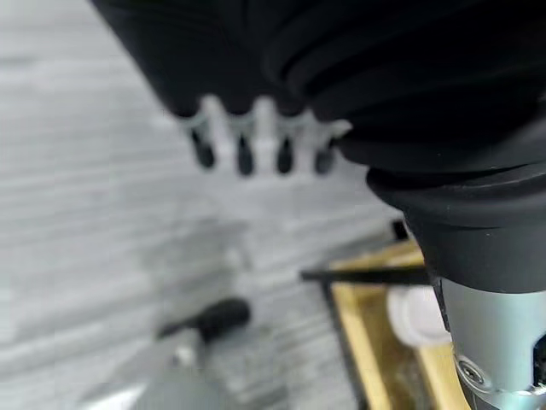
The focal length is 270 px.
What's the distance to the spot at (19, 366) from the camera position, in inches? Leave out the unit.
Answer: 19.2
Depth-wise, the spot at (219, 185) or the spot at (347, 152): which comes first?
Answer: spot at (347, 152)
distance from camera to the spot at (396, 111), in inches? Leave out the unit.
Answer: 2.9
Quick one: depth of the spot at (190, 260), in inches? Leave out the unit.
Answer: 23.2
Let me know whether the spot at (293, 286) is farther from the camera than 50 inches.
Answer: No.
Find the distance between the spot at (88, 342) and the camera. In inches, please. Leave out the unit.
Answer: 20.5
